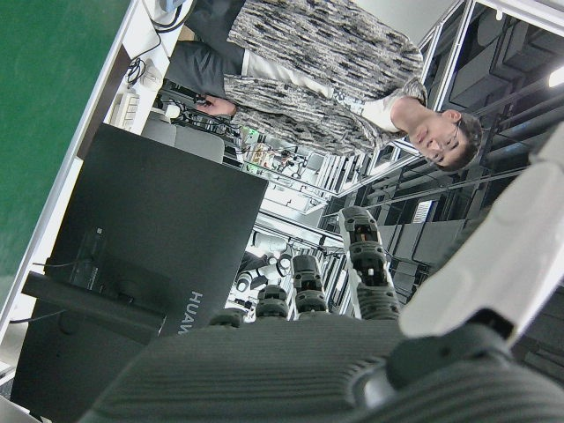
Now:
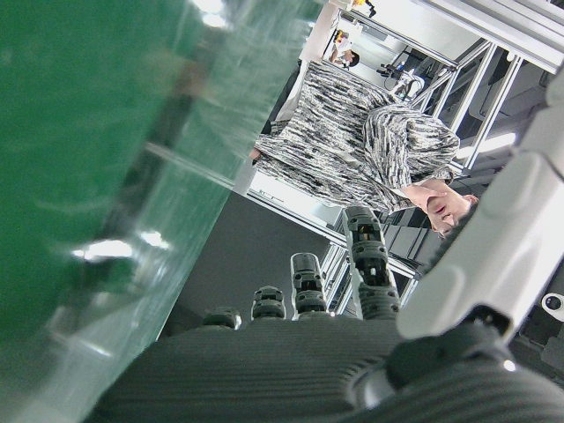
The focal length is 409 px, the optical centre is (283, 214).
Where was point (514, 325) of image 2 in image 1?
on the gripper
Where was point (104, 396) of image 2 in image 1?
on the gripper
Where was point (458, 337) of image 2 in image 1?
on the gripper
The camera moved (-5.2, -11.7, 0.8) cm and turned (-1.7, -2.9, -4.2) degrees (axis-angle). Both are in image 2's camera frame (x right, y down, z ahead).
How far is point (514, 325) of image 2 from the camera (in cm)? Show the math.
Same point in image 1: it moves with the camera, so can't triangulate
Depth by eye ≈ 7.1 cm
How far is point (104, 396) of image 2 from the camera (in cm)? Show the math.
Same point in image 1: it moves with the camera, so can't triangulate
Depth by eye ≈ 8.1 cm
